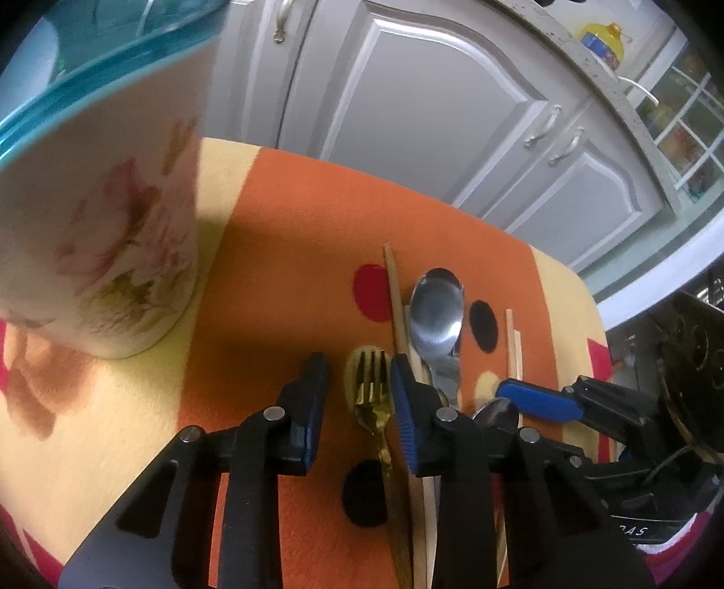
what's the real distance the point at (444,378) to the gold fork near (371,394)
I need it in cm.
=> ~4.4 centimetres
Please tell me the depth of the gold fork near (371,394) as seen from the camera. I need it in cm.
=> ~12.4 centimetres
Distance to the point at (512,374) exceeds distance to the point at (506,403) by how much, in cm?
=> ~3.2 centimetres
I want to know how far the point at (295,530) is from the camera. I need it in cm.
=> ~8.7 centimetres
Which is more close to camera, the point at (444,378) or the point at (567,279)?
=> the point at (444,378)
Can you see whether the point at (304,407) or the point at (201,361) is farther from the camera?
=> the point at (201,361)
